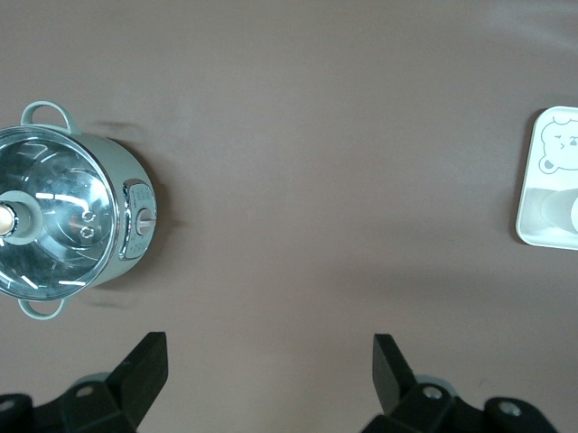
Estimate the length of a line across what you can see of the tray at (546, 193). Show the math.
True size: about 21.8 cm
Edge pixels: (546, 109), (546, 246)
Size in pixels = 246 - 109 = 137 px
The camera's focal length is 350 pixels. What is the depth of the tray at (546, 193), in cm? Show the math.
Depth = focal length * true size / size in pixels = 350 * 21.8 / 137 = 55.7 cm
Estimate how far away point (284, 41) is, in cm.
56.2
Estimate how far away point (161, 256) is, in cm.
61.1
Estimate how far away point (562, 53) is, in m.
0.541
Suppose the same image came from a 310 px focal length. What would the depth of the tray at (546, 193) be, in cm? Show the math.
Depth = focal length * true size / size in pixels = 310 * 21.8 / 137 = 49.3 cm
